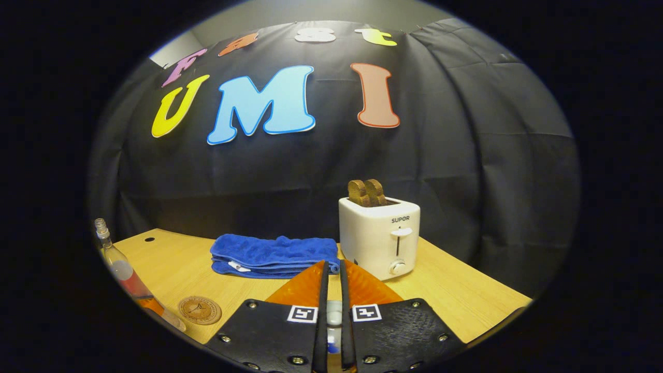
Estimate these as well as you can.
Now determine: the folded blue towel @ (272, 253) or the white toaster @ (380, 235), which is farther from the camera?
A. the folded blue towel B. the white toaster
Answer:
A
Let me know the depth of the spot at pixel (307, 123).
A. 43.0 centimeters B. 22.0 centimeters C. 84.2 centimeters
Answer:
A
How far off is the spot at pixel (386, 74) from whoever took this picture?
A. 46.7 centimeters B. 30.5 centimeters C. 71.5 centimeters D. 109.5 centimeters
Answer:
A
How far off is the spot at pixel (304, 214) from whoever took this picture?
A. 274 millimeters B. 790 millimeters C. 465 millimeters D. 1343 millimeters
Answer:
C
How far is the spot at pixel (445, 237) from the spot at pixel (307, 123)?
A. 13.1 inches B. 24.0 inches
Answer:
B
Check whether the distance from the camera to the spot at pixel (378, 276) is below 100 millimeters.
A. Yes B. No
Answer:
B
